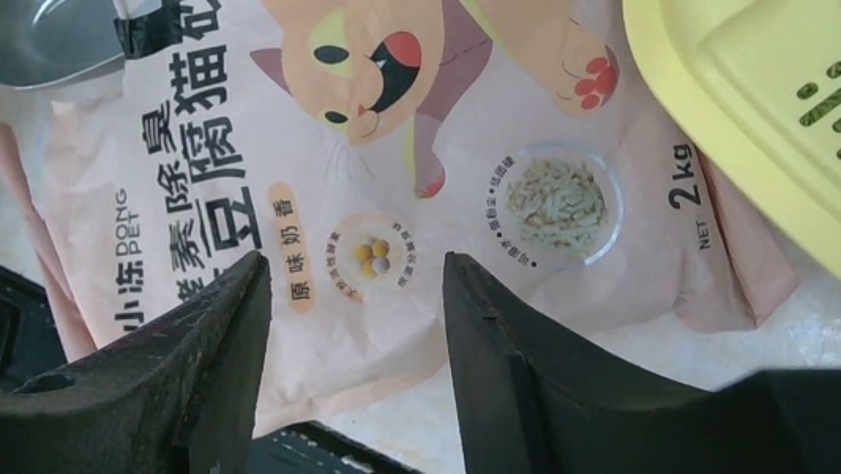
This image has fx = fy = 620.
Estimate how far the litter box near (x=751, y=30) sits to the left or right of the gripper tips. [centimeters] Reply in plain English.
Something like 11.5 cm to the right.
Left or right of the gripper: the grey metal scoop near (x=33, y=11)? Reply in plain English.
I'd say left.
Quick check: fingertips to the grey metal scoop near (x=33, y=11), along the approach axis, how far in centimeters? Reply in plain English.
20.3 cm.
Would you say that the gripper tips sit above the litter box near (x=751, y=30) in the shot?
No.
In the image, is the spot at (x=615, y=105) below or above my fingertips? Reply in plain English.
In the image, the spot at (x=615, y=105) is above the fingertips.
